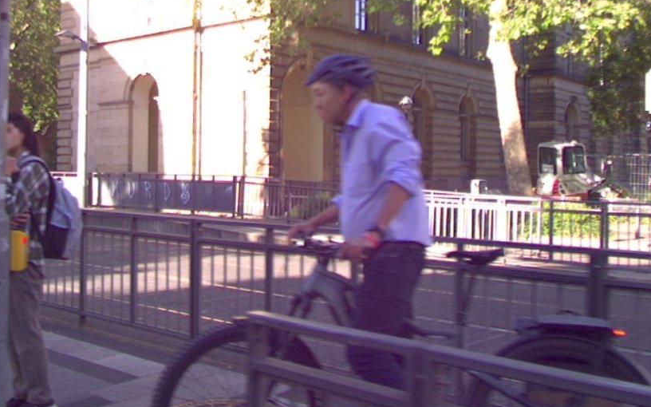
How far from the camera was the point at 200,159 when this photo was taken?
27.3 m

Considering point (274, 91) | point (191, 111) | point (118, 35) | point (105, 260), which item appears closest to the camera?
point (105, 260)

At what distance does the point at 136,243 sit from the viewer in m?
14.9

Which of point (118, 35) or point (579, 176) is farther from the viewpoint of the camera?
point (118, 35)

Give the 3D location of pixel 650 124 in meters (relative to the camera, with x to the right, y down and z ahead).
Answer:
(11.31, -2.75, 28.79)

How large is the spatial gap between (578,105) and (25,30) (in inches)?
1132

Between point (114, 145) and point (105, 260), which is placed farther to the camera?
point (114, 145)

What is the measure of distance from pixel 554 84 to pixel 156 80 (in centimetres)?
2090

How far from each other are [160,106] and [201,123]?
2.04 m

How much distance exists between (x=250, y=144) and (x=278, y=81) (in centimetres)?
217

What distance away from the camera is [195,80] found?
27.2 m

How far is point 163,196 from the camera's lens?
19580 millimetres

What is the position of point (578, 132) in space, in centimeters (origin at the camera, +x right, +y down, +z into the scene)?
(1337, -378, 4366)

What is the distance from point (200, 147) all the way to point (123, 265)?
16480 mm

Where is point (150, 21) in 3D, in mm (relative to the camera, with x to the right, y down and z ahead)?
(-6473, -6516, 28510)

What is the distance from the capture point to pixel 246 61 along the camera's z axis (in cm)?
2093

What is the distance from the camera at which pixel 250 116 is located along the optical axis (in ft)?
83.8

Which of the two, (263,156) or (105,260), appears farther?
(263,156)

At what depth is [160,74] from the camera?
28.3m

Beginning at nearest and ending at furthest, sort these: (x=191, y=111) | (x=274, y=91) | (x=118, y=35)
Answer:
(x=274, y=91)
(x=191, y=111)
(x=118, y=35)

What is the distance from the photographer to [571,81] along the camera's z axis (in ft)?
137

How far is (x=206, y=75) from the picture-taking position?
2712cm

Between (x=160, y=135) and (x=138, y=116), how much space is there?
7.08ft
